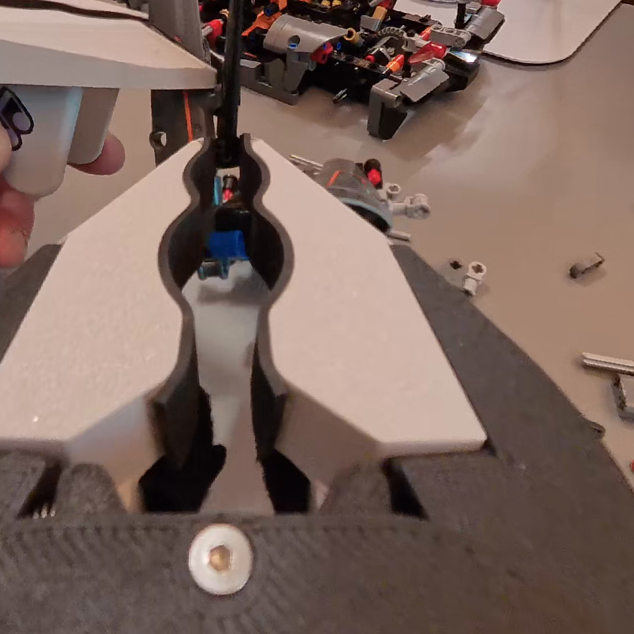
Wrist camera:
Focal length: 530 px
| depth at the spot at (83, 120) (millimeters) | 170 |
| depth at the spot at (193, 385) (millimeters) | 80 |
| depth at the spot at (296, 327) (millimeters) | 82 |
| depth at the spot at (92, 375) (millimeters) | 71 |
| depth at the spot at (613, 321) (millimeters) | 242 |
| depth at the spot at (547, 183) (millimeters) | 285 |
